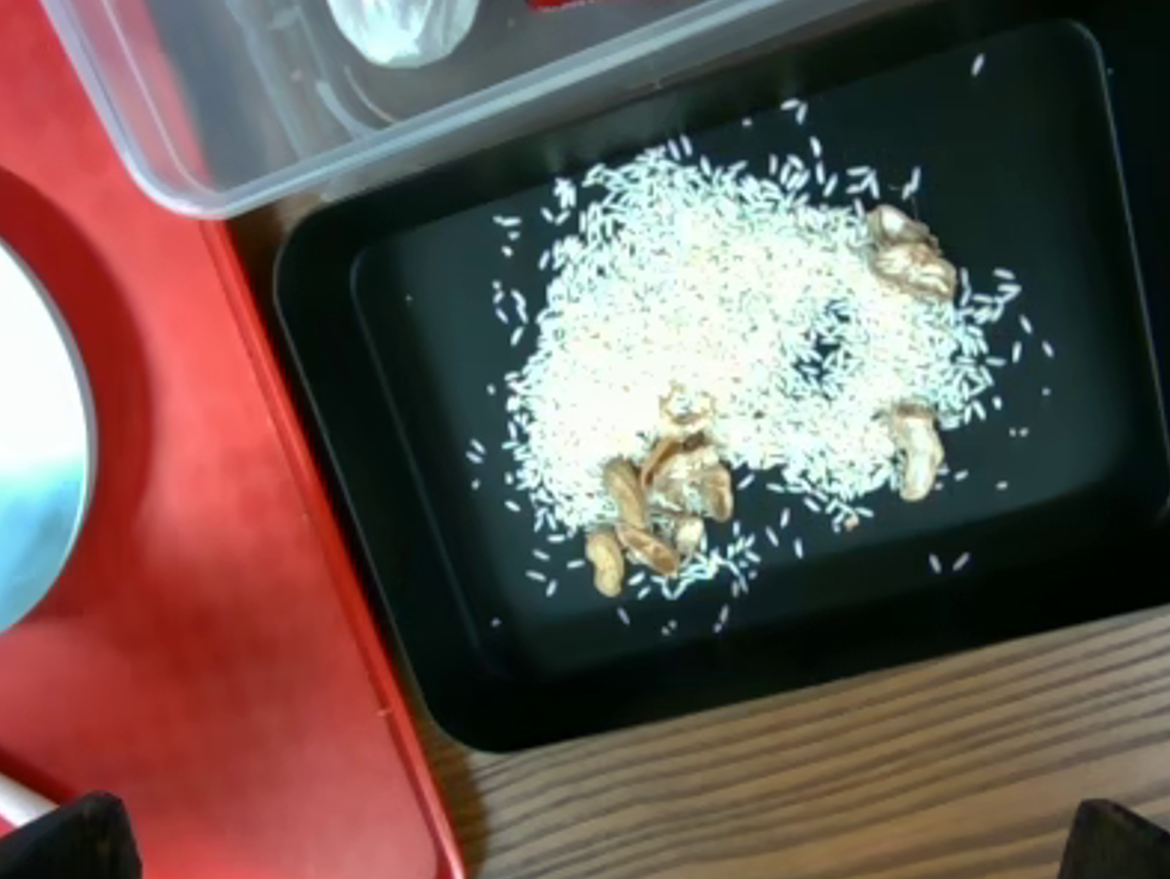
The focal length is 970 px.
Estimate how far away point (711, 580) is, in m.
0.340
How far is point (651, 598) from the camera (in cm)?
34.5
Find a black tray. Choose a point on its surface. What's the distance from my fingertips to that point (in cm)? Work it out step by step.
Where the fingertips would meet: pixel (594, 845), depth ≈ 9.5 cm
Black tray: pixel (1058, 135), depth ≈ 29.3 cm
Forward = object depth − fingertip depth = 29.3 − 9.5 = 19.8 cm
Right of the fingertips ≈ 14.2 cm
Down from the fingertips ≈ -14.4 cm
Total distance = √(forward² + right² + down²) = √(19.8² + 14.2² + (-14.4)²) = 28.3 cm
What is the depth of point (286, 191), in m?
0.228
